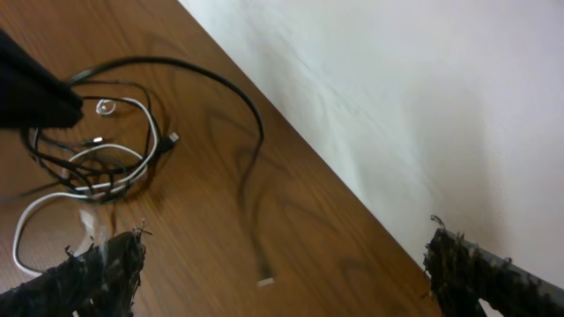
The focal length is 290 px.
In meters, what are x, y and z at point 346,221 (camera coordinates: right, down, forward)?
(0.109, 0.104, 0.462)

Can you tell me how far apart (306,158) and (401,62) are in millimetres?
246

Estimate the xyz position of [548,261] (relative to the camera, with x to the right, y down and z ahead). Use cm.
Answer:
(26.4, 10.2, 27.8)

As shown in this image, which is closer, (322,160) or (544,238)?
(544,238)

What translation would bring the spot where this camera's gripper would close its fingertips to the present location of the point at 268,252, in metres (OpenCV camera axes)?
(-0.016, 0.106, 0.327)

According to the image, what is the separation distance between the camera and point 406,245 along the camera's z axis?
1.457ft

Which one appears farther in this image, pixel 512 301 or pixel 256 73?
pixel 256 73

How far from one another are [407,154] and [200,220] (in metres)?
0.30

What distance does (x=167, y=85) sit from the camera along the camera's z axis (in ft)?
1.67

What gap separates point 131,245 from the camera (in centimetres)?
8.9

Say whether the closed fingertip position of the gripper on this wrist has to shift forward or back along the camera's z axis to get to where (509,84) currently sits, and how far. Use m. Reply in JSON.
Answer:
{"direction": "forward", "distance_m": 0.128}

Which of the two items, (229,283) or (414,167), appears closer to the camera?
(414,167)

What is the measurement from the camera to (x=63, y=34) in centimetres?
51.7

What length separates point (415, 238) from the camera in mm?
419

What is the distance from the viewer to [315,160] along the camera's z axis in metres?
0.50

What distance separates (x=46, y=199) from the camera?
0.40m

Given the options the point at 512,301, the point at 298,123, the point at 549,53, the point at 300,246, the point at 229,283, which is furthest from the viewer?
the point at 298,123

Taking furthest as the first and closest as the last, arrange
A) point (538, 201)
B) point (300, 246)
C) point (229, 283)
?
point (300, 246) → point (229, 283) → point (538, 201)

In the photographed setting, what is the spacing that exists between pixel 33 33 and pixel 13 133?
20.4 centimetres

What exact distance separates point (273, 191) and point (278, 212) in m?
0.04

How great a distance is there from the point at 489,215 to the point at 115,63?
0.60 metres

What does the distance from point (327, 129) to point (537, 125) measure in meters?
0.25

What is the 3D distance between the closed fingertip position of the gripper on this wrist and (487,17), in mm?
238

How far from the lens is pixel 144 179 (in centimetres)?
43.4

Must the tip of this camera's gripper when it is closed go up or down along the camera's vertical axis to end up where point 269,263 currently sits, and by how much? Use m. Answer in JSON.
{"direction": "down", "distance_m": 0.121}

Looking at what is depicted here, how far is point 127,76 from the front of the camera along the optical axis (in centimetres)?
50.4

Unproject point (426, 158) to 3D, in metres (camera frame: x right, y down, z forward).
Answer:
(0.169, 0.001, 0.325)
